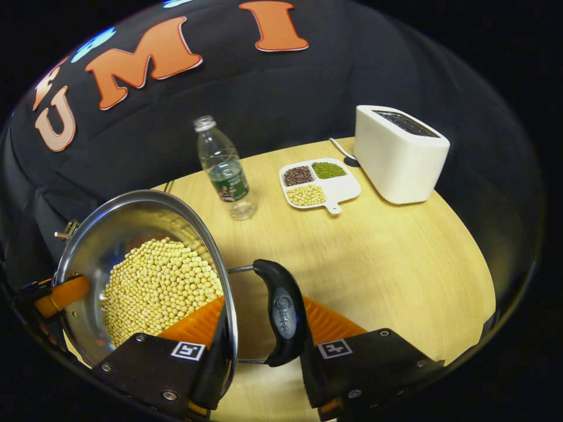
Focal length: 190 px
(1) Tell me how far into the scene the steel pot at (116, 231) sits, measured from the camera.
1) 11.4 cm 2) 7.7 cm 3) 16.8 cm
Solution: 3) 16.8 cm
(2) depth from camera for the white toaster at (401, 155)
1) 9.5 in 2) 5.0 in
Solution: 1) 9.5 in
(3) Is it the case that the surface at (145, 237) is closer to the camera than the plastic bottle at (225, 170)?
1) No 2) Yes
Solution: 2) Yes
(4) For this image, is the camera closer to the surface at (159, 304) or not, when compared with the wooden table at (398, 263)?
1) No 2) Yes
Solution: 2) Yes
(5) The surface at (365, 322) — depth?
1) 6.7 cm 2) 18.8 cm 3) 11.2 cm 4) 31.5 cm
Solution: 2) 18.8 cm
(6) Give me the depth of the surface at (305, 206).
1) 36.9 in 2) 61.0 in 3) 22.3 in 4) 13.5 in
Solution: 4) 13.5 in
